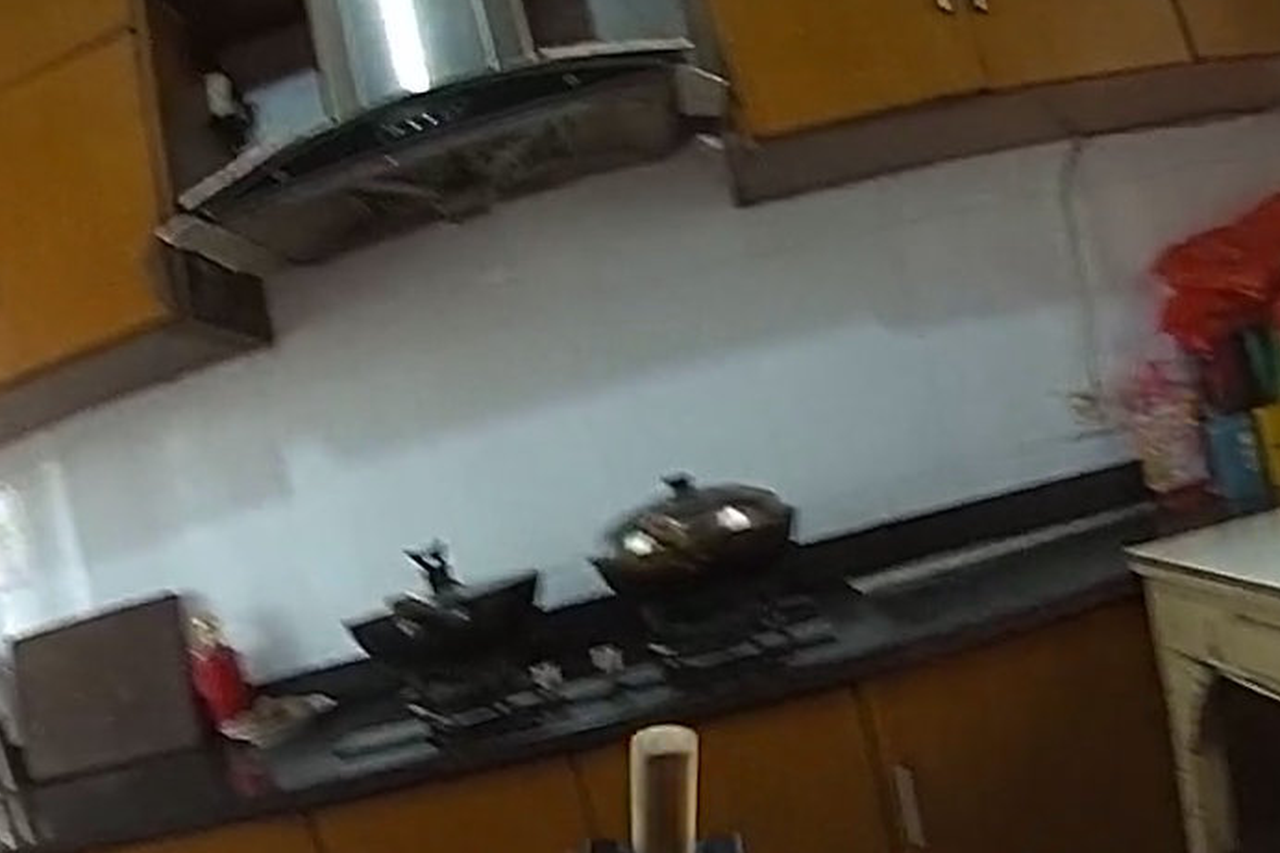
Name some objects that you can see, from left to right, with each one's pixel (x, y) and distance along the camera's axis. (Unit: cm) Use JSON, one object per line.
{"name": "metal wok with lid", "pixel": [692, 535], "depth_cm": 162.0}
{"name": "gas stove", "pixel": [703, 637], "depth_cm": 167.7}

